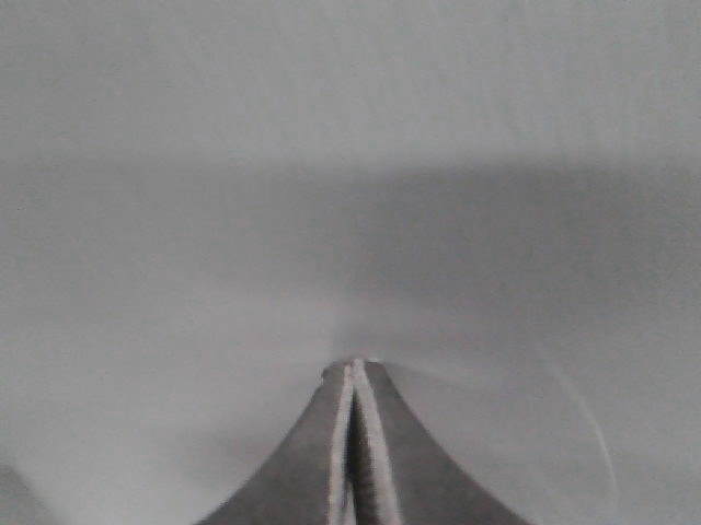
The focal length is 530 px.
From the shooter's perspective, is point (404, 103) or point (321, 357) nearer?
point (404, 103)

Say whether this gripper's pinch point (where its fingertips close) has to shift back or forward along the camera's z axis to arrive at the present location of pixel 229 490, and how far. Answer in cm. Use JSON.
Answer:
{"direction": "forward", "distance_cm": 2.8}

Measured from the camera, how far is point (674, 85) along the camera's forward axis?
0.079 meters

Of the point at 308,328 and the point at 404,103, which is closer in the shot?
the point at 404,103

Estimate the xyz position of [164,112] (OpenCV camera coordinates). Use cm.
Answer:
(-3.3, -2.4, 9.2)

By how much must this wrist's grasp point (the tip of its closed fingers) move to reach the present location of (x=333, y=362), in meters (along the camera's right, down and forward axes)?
(-0.005, -0.008, 0.000)

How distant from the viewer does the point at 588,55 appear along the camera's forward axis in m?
0.078

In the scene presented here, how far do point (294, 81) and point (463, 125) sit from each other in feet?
0.093

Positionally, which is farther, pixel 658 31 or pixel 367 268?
pixel 367 268

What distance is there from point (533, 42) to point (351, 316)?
0.061 m

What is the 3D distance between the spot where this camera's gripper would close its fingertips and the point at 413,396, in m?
0.012

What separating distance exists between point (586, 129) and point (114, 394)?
0.389 feet

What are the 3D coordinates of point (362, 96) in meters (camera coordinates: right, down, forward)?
(0.001, -0.025, 0.086)

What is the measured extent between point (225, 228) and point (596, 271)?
0.227ft

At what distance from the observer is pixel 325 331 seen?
113 millimetres

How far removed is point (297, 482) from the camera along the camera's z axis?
7.1 cm

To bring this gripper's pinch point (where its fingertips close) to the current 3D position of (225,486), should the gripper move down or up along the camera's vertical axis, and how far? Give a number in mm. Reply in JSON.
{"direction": "down", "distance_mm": 32}

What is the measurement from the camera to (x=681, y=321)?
98mm

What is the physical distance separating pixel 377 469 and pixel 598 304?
5.3 centimetres

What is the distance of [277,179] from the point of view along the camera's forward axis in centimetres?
9.7

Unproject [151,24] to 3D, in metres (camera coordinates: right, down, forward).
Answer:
(-0.032, -0.035, 0.085)

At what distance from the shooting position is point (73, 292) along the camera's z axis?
116mm

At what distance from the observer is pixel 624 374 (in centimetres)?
10.5

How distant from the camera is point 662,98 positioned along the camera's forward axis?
80 millimetres

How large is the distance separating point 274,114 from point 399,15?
2.6cm
